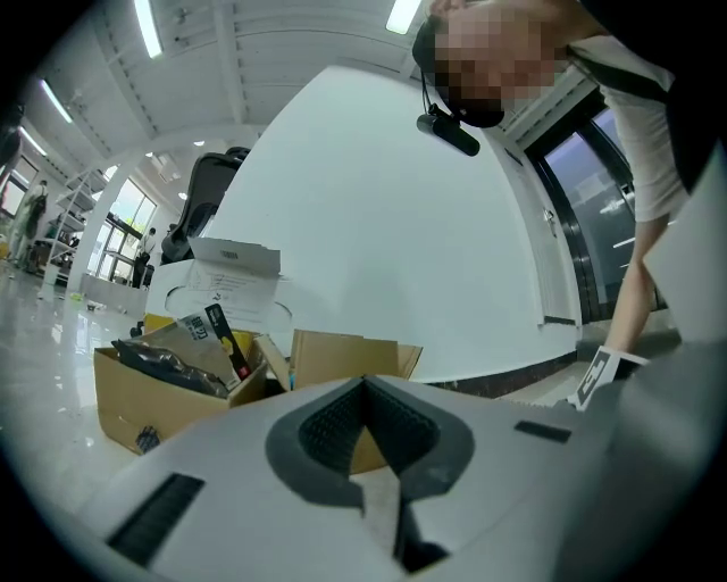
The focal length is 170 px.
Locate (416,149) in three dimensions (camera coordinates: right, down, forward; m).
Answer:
(0.248, -0.693, 0.689)

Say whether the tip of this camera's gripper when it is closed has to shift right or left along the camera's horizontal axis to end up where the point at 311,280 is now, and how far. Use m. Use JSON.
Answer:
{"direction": "left", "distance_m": 0.154}

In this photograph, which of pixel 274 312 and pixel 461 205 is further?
pixel 461 205

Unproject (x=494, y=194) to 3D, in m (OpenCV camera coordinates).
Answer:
(0.771, -0.569, 0.807)

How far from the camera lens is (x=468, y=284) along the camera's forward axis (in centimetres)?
59.0

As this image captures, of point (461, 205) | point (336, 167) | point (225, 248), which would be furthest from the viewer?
point (461, 205)

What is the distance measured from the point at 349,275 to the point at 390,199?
0.329 meters

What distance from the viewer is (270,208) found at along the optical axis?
0.459m

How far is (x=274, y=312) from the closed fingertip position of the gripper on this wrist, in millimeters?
388

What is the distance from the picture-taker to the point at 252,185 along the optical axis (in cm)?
45.7

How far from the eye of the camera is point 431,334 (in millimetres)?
510

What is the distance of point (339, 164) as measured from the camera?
55.2 centimetres

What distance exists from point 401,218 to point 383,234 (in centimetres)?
10.3

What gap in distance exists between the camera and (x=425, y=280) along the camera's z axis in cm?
54.0

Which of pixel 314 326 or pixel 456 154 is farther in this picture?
pixel 456 154

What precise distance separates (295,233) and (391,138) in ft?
2.249

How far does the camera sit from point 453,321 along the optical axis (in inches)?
21.30

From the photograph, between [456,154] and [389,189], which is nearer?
[389,189]

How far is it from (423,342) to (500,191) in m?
1.115

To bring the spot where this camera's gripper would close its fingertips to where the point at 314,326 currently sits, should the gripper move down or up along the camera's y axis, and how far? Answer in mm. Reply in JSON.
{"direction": "down", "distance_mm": 43}

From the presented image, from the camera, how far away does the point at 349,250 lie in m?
0.494

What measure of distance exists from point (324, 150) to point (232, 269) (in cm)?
55.1

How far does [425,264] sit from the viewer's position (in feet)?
1.814

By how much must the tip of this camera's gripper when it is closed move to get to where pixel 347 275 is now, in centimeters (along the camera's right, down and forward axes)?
(-6.1, -9.3, 36.7)

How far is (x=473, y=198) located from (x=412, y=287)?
63.0 centimetres

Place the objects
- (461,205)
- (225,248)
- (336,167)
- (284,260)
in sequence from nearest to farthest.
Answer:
(225,248), (284,260), (336,167), (461,205)

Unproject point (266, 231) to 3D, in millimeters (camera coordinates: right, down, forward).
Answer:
(-290, -171, 445)
